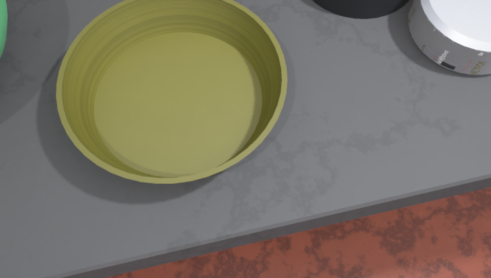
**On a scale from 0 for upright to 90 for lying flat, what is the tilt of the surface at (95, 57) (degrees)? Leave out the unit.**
23

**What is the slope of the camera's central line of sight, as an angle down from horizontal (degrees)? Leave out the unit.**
64

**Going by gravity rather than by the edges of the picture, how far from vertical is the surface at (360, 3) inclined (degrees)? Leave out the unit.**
0

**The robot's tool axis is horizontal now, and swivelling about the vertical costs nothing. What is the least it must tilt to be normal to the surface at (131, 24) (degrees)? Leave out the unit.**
23

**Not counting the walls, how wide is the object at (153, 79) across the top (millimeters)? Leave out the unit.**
139

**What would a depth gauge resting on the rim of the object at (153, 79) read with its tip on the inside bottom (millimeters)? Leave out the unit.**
29

